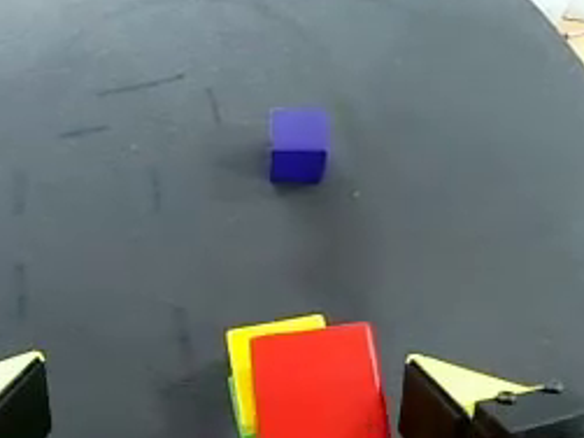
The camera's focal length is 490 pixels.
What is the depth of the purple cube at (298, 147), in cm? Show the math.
True size ≈ 4.2 cm
Opposite edges: (298, 108), (298, 182)
Size in pixels = 182 − 108 = 74 px
Depth = focal length × true size ÷ size in pixels = 490 × 4.2 ÷ 74 = 27.8 cm
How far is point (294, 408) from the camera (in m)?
0.103
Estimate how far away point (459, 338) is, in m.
0.225
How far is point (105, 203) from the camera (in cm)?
28.1
